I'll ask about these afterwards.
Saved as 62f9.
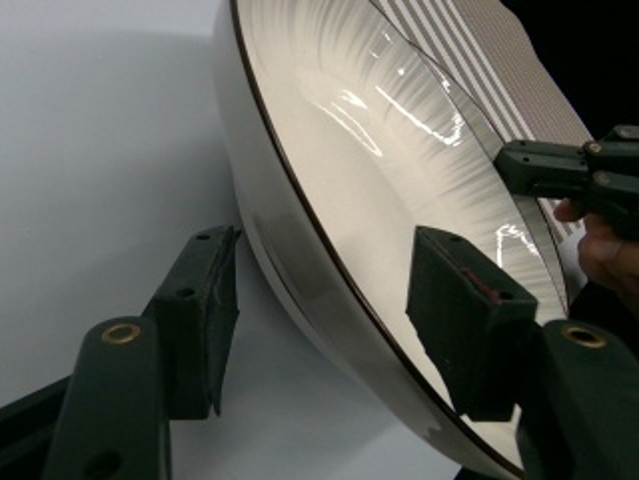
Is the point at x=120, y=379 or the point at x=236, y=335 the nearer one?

The point at x=120, y=379

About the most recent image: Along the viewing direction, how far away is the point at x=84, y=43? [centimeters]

15.6 centimeters

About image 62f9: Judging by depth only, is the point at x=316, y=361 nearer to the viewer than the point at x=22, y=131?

No

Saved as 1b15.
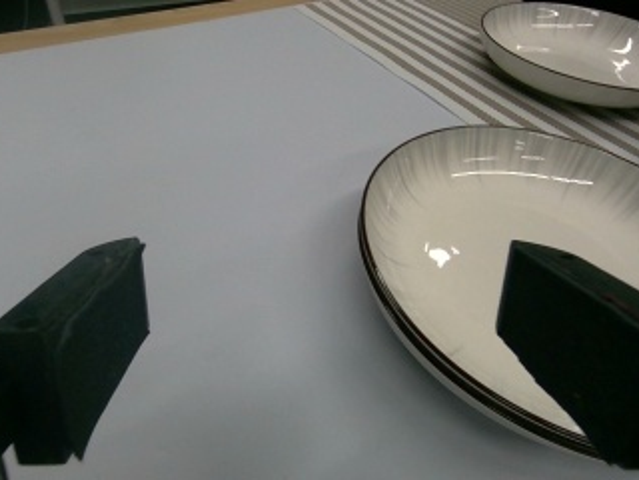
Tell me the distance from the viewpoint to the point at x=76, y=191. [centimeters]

23.7 centimeters

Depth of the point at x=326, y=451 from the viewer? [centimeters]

16.4 centimeters

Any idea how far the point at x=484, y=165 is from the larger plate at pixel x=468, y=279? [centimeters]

7.8 centimeters

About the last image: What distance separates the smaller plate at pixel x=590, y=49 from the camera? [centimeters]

45.0 centimeters

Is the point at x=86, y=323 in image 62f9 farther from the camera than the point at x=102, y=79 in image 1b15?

No

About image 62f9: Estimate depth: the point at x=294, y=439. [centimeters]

14.9 centimeters

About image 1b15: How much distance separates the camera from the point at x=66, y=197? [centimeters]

23.3 centimeters

